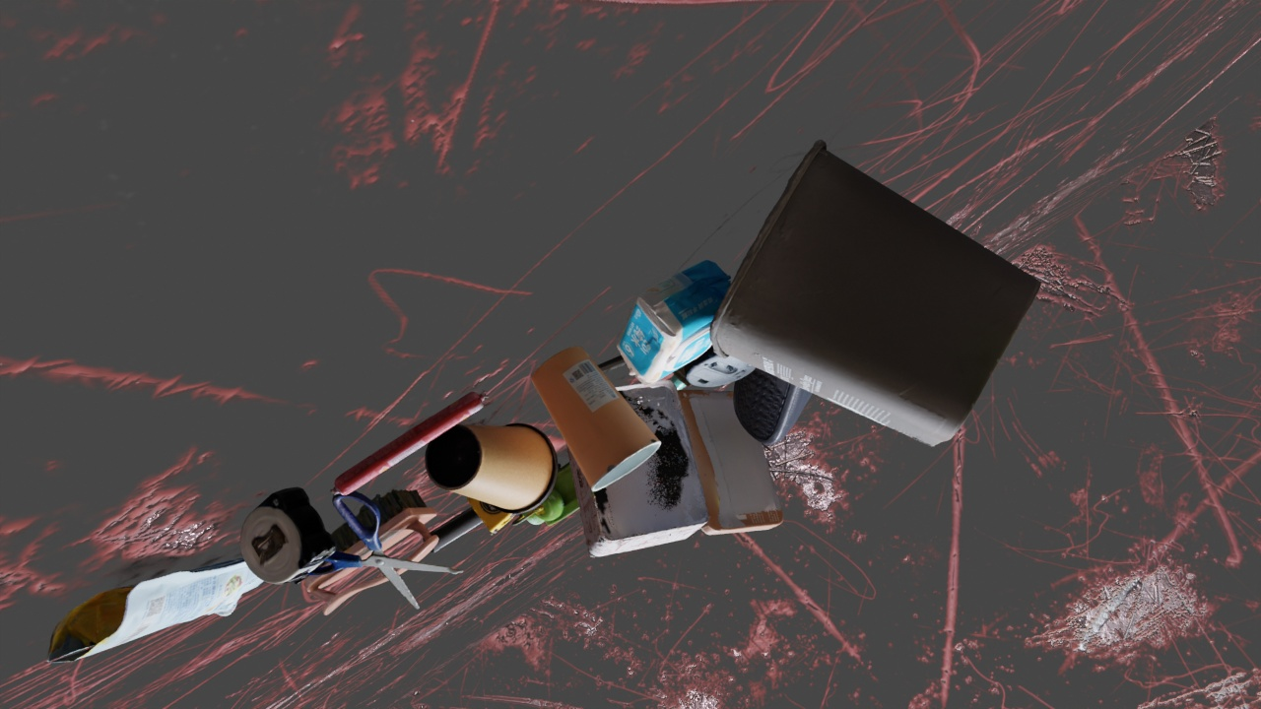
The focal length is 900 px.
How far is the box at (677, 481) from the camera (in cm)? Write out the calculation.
Opposite edges: (573, 478), (763, 447)
Actual size across the line of sight ≈ 22.6 cm
Apparent size = √((763 - 573)² + (478 - 447)²) = 193 px
Depth = focal length × actual size / apparent size = 900 × 22.6 / 193 = 105.4 cm
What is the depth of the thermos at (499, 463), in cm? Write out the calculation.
Opposite edges: (425, 467), (556, 467)
Actual size across the line of sight ≈ 12.8 cm
Apparent size = 556 - 425 = 131 px
Depth = focal length × actual size / apparent size = 900 × 12.8 / 131 = 87.9 cm
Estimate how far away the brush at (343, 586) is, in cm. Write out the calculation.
Opposite edges: (301, 594), (434, 509)
Actual size across the line of sight ≈ 15.7 cm
Apparent size = √((434 - 301)² + (594 - 509)²) = 158 px
Depth = focal length × actual size / apparent size = 900 × 15.7 / 158 = 89.4 cm
